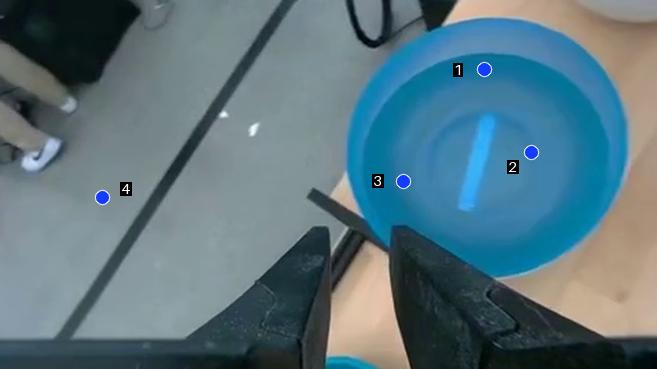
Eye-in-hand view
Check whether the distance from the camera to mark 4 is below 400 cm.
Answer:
yes
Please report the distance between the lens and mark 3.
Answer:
32.4 cm
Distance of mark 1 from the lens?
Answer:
31.3 cm
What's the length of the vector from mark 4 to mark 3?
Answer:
190.3 cm
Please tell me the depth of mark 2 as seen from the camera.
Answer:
30.7 cm
